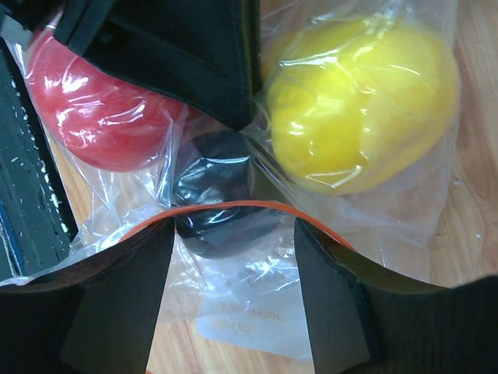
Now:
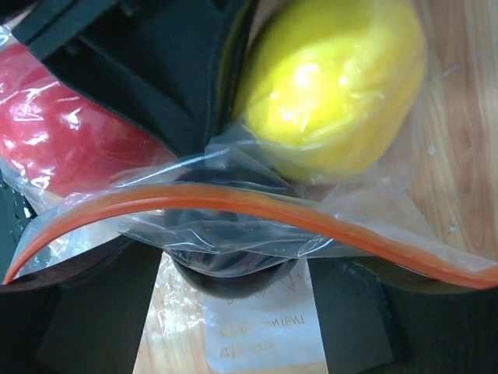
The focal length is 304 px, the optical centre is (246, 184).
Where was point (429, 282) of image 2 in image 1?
on the gripper
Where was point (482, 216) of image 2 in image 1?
[484, 167]
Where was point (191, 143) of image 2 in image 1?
moved
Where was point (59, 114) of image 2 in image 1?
moved
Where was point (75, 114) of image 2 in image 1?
moved
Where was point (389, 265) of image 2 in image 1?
on the gripper
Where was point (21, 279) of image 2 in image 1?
on the gripper
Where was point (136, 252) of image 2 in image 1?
on the gripper
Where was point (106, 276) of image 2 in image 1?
on the gripper
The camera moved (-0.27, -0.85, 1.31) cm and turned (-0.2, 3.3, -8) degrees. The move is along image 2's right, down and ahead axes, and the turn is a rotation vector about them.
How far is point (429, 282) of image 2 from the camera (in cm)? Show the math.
In image 1: it moves with the camera, so can't triangulate
Depth by eye ≈ 7.2 cm
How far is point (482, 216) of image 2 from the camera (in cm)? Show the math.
In image 1: (484, 167)
Lens distortion: small
Without the rotation = (484, 167) rotated by (0.2, -3.3, 8) degrees = (457, 197)
Shift in x = 457 - 482 = -25 px
Pixels from centre = 457 - 246 = 211 px
Depth = (focal length * move right - pixels from centre * move ahead) / shift = (304 * (-0.27) - 211 * 1.31) / (-25) = (-82.08 - 276.41) / (-25) = -358.49 / (-25) = 14.3 cm
